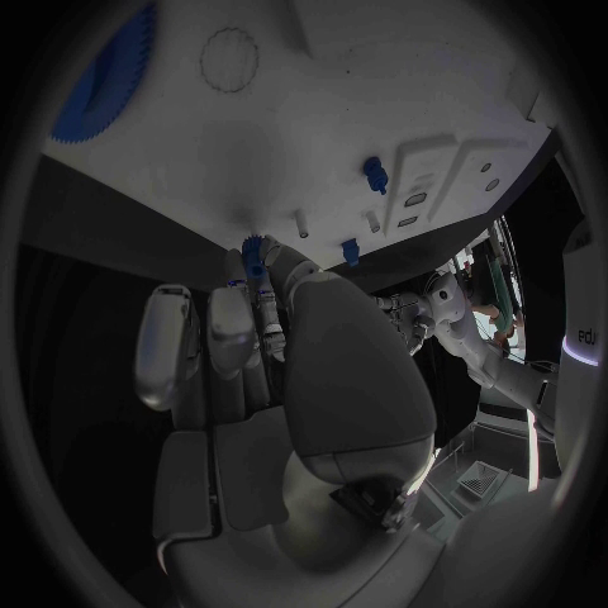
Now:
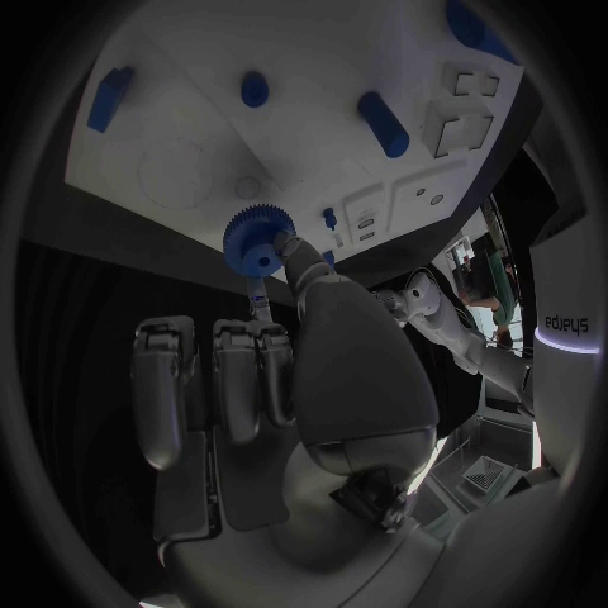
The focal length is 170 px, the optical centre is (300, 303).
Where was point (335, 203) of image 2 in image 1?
[385, 153]
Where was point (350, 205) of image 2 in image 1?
[411, 158]
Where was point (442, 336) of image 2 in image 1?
[464, 347]
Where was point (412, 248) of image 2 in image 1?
[436, 247]
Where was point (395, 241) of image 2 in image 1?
[427, 235]
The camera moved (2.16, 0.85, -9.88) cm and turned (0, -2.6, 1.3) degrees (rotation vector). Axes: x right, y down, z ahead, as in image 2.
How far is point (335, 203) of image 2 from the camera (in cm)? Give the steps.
Match in image 1: (385, 153)
Lens distortion: too large to triangulate
Depth by eye ≈ 18.6 cm
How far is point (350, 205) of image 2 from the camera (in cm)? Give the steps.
Match in image 1: (411, 158)
Lens distortion: too large to triangulate
Depth by eye ≈ 18.4 cm
